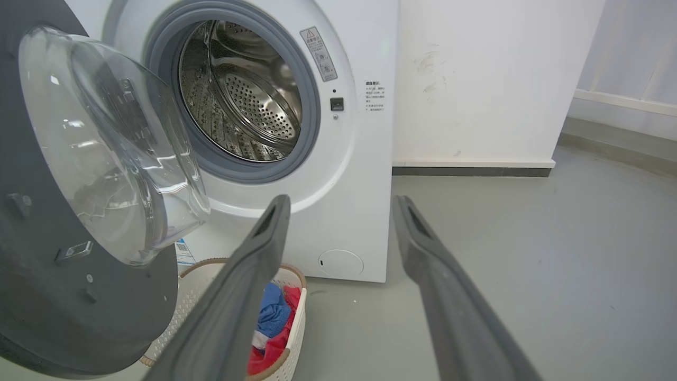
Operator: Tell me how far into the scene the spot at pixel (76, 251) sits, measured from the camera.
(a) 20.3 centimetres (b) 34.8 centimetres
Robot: (a)
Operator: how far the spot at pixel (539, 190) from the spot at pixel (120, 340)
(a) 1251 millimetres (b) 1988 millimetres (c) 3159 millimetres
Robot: (a)
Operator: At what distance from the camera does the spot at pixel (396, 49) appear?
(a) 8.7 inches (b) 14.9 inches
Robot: (b)
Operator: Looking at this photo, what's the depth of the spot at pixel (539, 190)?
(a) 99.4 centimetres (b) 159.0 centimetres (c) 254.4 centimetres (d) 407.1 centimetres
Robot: (a)
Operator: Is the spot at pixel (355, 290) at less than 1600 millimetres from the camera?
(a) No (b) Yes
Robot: (b)
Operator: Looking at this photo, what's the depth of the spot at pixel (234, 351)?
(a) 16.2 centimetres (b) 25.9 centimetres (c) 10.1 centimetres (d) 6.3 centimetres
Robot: (d)
